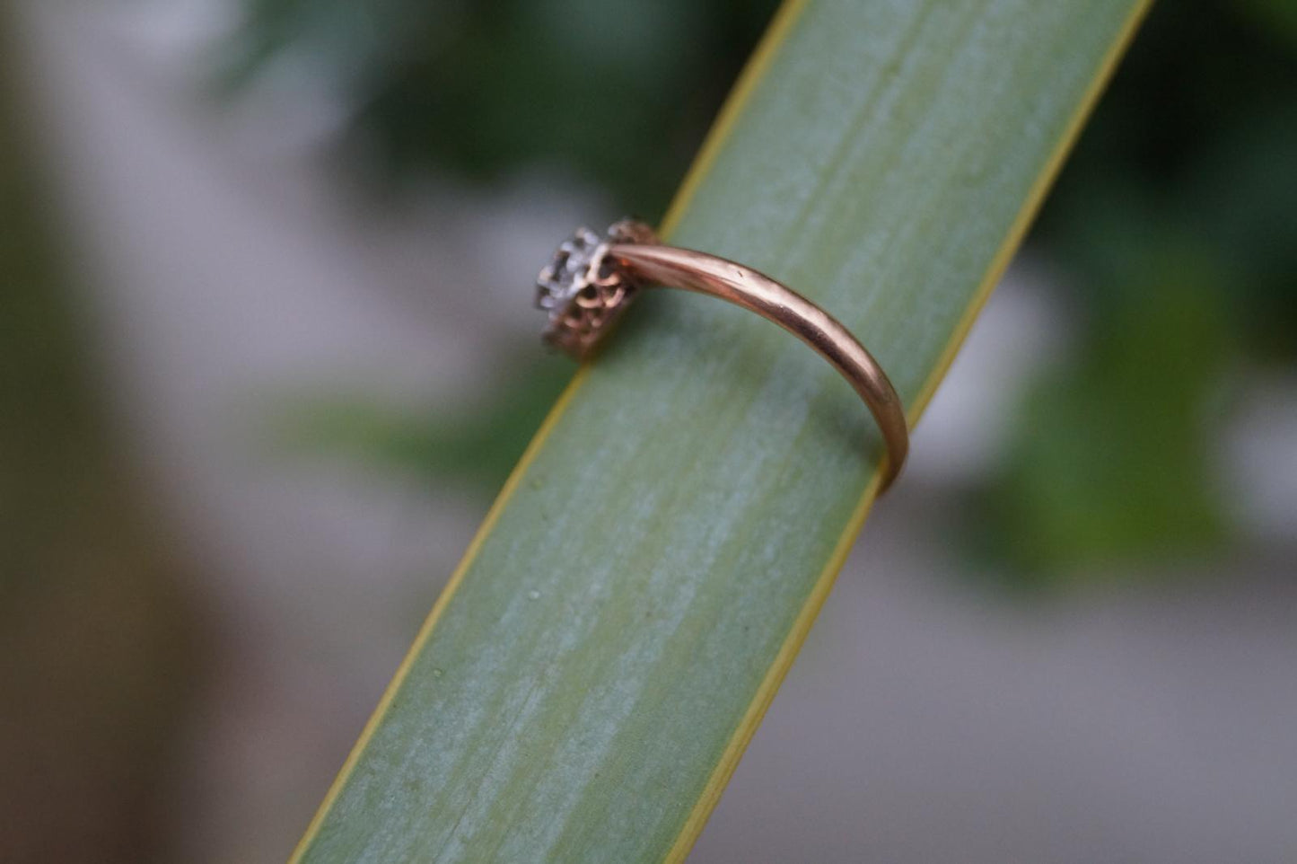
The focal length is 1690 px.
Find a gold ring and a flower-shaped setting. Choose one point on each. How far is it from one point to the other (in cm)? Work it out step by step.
Gold ring: at (647, 263), depth: about 9.9 cm
Flower-shaped setting: at (588, 286), depth: about 10.3 cm
Offset across the image: about 0.4 cm
Depth offset = 10.3 - 9.9 = 0.4 cm
Distance = sqrt(offset across the image^2 + depth offset^2) = sqrt(0.4^2 + 0.4^2) = 0.6 cm
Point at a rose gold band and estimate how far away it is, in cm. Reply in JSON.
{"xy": [781, 315], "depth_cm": 9.5}
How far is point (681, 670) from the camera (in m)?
0.09
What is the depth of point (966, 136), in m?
0.10
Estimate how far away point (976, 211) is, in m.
0.10
